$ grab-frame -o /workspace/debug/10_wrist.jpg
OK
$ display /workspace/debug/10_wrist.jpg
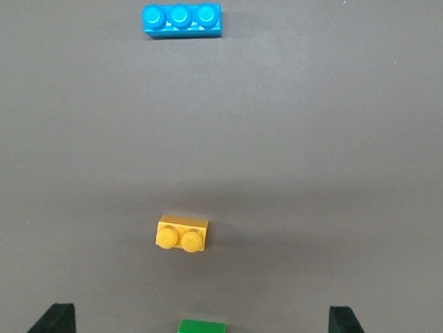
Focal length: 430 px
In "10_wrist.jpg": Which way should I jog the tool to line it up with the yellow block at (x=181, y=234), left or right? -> Hmm, left.
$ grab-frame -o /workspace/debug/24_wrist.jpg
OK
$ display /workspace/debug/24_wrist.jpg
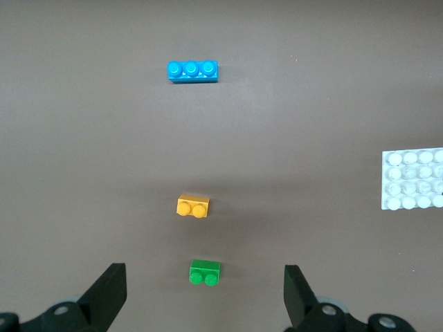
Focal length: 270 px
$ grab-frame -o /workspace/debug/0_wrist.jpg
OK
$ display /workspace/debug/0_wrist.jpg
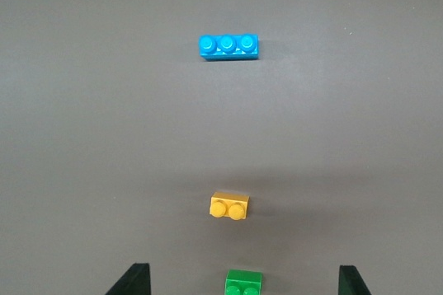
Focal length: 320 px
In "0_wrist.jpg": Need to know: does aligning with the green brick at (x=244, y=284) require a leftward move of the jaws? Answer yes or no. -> yes
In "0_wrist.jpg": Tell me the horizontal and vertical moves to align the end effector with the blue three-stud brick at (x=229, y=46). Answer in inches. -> Adjust 2.0 inches to the left and 7.8 inches up.
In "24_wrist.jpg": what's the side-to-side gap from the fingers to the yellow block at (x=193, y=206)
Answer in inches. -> Approximately 2.0 inches to the left.
